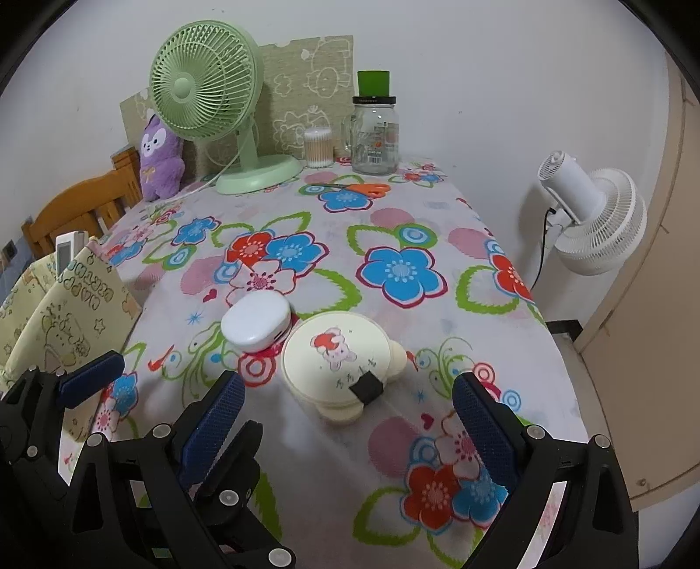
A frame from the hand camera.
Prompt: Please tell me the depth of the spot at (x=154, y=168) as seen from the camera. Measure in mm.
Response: About 419 mm

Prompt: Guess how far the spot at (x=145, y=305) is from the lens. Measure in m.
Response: About 0.227 m

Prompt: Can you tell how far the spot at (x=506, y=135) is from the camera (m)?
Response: About 0.459 m

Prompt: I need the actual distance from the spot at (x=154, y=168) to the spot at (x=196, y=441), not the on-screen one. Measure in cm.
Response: About 60.8 cm

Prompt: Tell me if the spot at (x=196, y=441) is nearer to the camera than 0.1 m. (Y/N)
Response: Y

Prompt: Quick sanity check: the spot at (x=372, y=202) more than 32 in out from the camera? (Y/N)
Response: N

